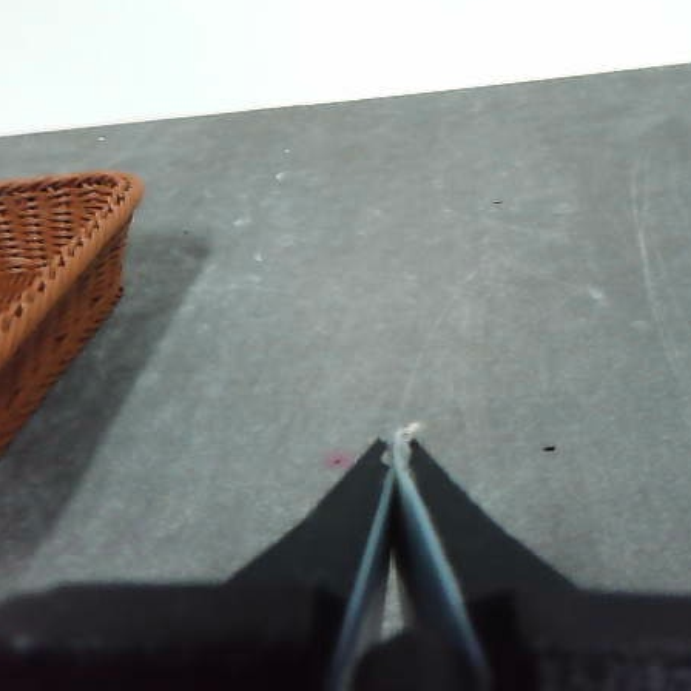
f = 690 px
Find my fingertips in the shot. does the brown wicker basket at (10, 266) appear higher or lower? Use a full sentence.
The brown wicker basket at (10, 266) is higher in the shot.
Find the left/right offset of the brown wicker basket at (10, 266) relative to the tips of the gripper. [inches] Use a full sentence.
The sideways correction needed to align the end effector with the brown wicker basket at (10, 266) is 9.8 in left.
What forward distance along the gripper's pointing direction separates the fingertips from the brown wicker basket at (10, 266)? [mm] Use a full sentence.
Looking down the gripper's axis, the fingertips are behind the brown wicker basket at (10, 266) by 312 mm.
